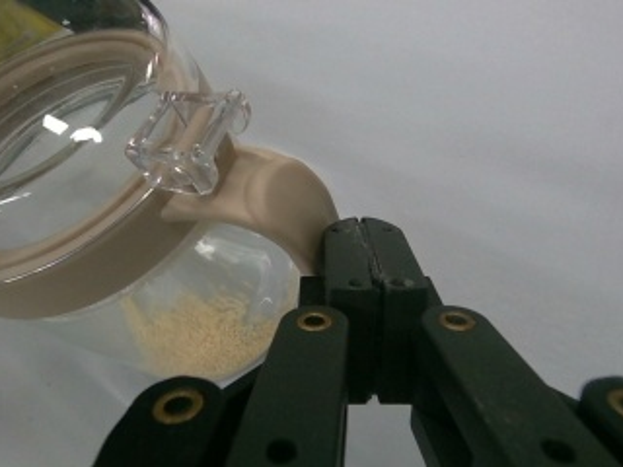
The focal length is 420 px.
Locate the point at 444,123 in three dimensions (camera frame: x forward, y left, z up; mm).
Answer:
(199, -64, 52)

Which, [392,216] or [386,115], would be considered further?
[386,115]

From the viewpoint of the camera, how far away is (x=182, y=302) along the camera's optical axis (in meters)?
0.182

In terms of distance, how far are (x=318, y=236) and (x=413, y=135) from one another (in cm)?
13.2

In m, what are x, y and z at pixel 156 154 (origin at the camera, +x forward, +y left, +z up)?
(0.077, 0.028, 0.014)

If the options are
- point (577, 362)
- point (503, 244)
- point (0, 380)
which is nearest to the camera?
point (577, 362)

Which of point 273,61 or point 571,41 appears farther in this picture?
point 273,61

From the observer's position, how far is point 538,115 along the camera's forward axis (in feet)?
0.617

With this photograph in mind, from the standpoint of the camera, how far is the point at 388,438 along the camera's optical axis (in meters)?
0.137

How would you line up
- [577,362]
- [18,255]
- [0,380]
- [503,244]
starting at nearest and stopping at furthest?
[18,255] → [577,362] → [503,244] → [0,380]

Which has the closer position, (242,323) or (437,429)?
(437,429)

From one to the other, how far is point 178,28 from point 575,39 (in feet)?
0.815

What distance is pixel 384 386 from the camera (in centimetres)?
7.4

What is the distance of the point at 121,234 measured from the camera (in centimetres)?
8.4

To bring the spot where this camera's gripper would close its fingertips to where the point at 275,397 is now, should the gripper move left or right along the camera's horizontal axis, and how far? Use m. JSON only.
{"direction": "left", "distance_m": 0.017}

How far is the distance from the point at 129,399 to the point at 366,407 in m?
0.092

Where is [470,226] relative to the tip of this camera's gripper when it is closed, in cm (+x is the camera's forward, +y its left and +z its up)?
(5.6, -5.1, 0.9)

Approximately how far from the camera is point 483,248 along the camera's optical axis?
0.533ft

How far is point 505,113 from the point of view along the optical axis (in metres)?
0.193

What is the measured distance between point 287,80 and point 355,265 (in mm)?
191

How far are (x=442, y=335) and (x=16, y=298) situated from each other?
8.3 cm

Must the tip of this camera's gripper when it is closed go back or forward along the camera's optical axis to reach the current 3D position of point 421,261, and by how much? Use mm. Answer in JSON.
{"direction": "forward", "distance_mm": 54}

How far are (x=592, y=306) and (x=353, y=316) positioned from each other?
11.6cm

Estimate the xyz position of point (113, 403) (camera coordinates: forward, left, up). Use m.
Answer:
(0.166, 0.076, -0.066)

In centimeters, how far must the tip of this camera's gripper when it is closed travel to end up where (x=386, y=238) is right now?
2.6

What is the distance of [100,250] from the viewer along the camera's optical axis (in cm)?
8.3

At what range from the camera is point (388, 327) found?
2.75 inches
